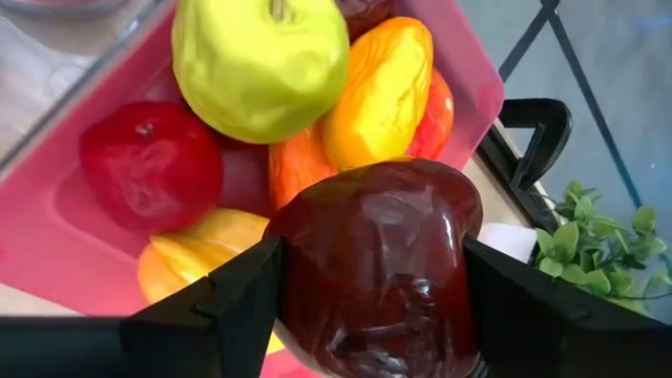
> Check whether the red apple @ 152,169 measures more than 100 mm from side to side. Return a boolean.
false
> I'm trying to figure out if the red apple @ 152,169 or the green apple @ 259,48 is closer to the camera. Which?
Looks like the green apple.
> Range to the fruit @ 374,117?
Roughly 168 mm.
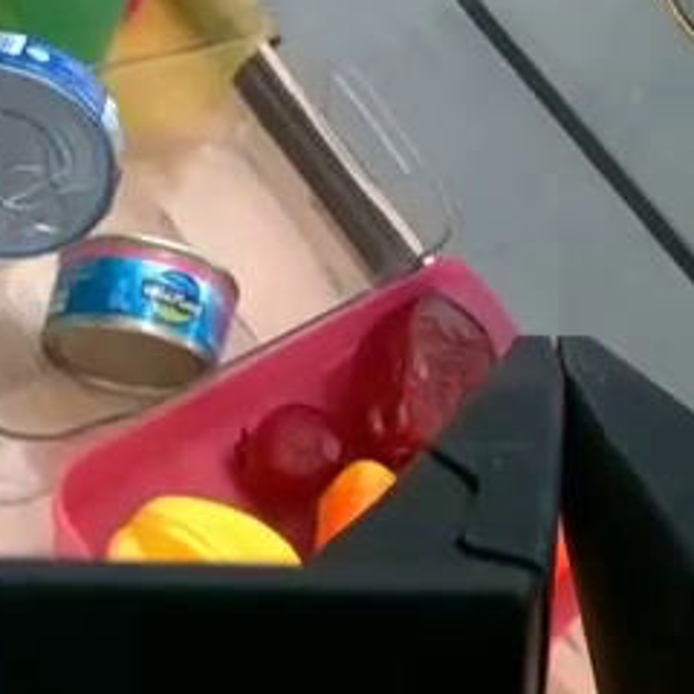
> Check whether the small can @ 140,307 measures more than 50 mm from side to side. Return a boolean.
true
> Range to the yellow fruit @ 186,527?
Roughly 394 mm.
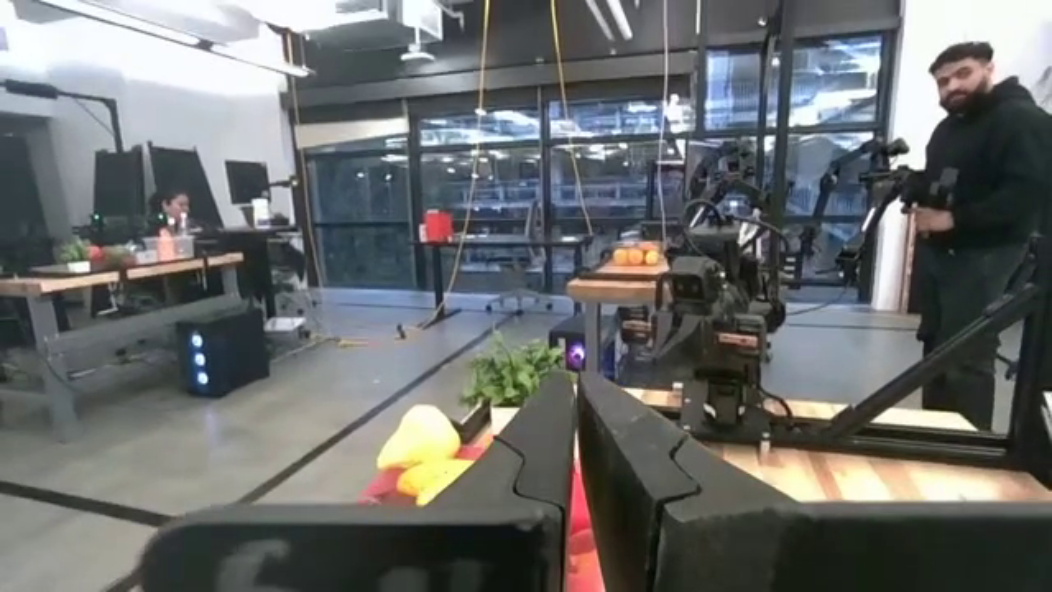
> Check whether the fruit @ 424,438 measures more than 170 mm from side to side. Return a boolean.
false
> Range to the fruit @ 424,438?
Roughly 579 mm.
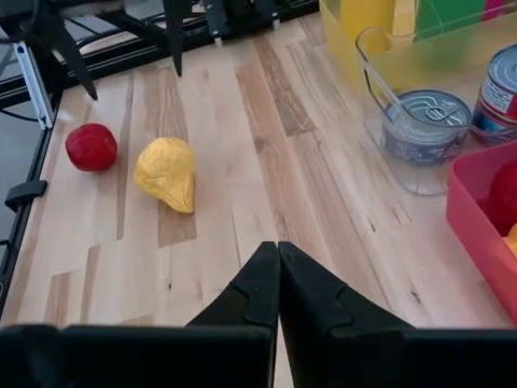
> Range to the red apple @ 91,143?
Roughly 457 mm.
